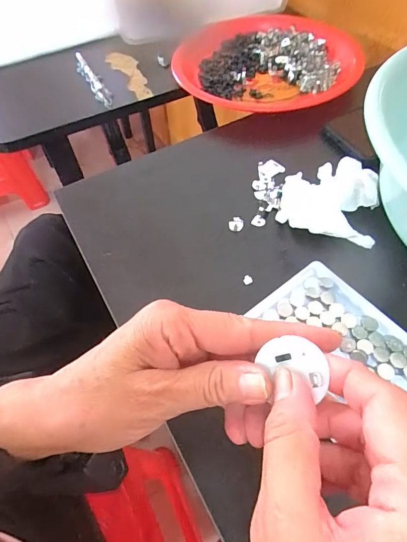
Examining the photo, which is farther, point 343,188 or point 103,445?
point 343,188

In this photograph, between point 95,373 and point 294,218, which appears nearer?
point 95,373

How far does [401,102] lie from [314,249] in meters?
0.153

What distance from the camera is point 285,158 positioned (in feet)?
1.314

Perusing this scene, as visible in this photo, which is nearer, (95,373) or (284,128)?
(95,373)

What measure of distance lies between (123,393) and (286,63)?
1.546 ft

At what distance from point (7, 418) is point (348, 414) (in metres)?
0.162

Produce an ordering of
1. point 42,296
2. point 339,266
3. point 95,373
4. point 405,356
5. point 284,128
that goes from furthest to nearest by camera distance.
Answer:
1. point 284,128
2. point 42,296
3. point 339,266
4. point 405,356
5. point 95,373

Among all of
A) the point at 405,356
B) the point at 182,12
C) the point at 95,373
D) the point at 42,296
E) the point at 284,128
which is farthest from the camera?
the point at 182,12

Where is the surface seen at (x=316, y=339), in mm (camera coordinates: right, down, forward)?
(54, 32, 177)

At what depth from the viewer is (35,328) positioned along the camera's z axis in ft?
1.160

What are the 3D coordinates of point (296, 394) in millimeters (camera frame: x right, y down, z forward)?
(38, 50, 151)

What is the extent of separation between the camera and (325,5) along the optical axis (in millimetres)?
569

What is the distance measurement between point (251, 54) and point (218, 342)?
1.491ft

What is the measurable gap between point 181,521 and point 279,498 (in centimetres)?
66.1

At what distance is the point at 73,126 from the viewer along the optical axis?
1.475 ft

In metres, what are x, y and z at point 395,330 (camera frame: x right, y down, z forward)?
(0.142, 0.044, 0.276)

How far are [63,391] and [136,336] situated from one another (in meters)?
0.043

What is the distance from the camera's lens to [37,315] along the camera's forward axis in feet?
1.156

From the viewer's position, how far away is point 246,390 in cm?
16.7

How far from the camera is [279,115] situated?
42.5 centimetres

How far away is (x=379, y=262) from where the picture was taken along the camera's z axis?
12.55 inches

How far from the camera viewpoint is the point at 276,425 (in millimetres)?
143
